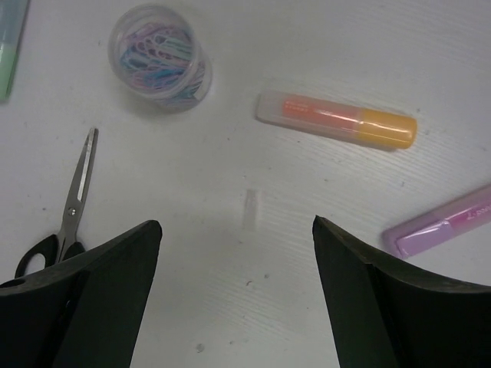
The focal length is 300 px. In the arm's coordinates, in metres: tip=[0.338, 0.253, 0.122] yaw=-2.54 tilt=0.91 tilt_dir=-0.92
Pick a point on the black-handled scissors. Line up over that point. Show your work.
Black-handled scissors: pixel (65, 218)
Where the gripper would land: (248, 213)
Error right in the image: about -0.155 m
Error up in the image: about -0.004 m
Image right, in the arm's axes = (cos(yaw), sin(yaw)) = (cos(-2.54), sin(-2.54)) = (-0.824, -0.566)
Image up, in the arm's axes = (-sin(yaw), cos(yaw)) = (0.566, -0.824)
Move = error right * image right + error up * image up = -0.155 * (-0.824, -0.566) + (-0.004) * (0.566, -0.824) = (0.125, 0.091) m
Goal = tip + move = (0.338, 0.253) + (0.125, 0.091) = (0.463, 0.344) m
Length of the move = sqrt(0.125^2 + 0.091^2) = 0.155 m
Lined up before the move (within 0.02 m)? 0.155 >= 0.02, so no
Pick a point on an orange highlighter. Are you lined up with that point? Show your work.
Orange highlighter: pixel (337, 122)
Where the gripper would land: (248, 213)
Error right in the image: about 0.068 m
Error up in the image: about 0.067 m
Image right, in the arm's axes = (cos(yaw), sin(yaw)) = (cos(-2.54), sin(-2.54)) = (-0.824, -0.566)
Image up, in the arm's axes = (-sin(yaw), cos(yaw)) = (0.566, -0.824)
Move = error right * image right + error up * image up = 0.068 * (-0.824, -0.566) + 0.067 * (0.566, -0.824) = (-0.018, -0.094) m
Goal = tip + move = (0.338, 0.253) + (-0.018, -0.094) = (0.320, 0.159) m
Length of the move = sqrt((-0.018)^2 + (-0.094)^2) = 0.096 m
Lined up (within 0.02 m)? 0.096 >= 0.02, so no
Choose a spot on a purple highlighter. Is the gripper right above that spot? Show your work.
Purple highlighter: pixel (445, 224)
Where the gripper would land: (248, 213)
Error right in the image: about 0.147 m
Error up in the image: about -0.009 m
Image right, in the arm's axes = (cos(yaw), sin(yaw)) = (cos(-2.54), sin(-2.54)) = (-0.824, -0.566)
Image up, in the arm's axes = (-sin(yaw), cos(yaw)) = (0.566, -0.824)
Move = error right * image right + error up * image up = 0.147 * (-0.824, -0.566) + (-0.009) * (0.566, -0.824) = (-0.126, -0.076) m
Goal = tip + move = (0.338, 0.253) + (-0.126, -0.076) = (0.212, 0.177) m
Length of the move = sqrt((-0.126)^2 + (-0.076)^2) = 0.147 m
Lined up (within 0.02 m)? 0.147 >= 0.02, so no
